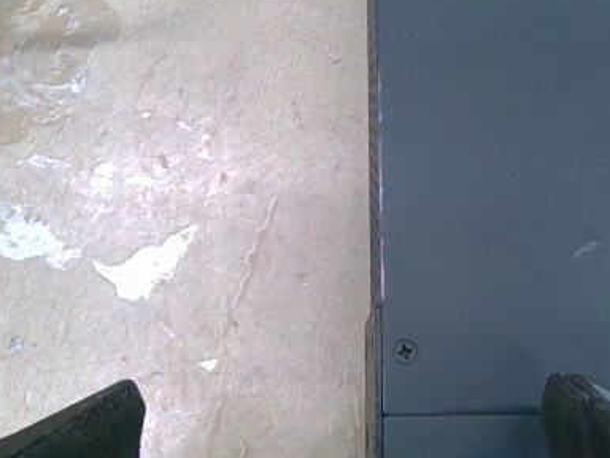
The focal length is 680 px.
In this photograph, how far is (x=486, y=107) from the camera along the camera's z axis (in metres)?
0.173

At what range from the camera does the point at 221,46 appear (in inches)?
8.98

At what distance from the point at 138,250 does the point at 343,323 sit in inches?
2.54

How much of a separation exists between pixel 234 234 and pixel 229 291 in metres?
0.018

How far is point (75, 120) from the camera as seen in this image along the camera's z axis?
0.729ft

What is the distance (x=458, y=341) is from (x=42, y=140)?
142 mm

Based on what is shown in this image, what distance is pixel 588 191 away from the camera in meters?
0.165

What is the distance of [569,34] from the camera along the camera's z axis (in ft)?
0.584

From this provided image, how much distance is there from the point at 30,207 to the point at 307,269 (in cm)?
8.4

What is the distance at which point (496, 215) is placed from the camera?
0.164m

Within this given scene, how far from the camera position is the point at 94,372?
0.656 ft

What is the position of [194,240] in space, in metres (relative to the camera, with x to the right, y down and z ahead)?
(-0.032, 0.004, 0.210)

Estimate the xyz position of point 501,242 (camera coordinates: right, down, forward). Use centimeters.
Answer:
(4.8, 0.3, 16.2)

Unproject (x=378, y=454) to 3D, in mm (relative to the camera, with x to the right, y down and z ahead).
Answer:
(17, 52, 154)

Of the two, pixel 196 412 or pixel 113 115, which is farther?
pixel 113 115

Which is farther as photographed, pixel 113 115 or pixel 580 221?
pixel 113 115

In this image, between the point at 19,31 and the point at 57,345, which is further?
the point at 19,31

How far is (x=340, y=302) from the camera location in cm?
20.3

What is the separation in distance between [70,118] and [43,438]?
0.136 m

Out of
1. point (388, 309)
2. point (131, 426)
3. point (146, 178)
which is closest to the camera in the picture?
point (131, 426)

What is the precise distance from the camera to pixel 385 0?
18.2 cm

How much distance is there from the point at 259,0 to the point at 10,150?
0.091 metres

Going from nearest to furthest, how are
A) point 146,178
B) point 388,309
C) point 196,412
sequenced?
point 388,309 < point 196,412 < point 146,178
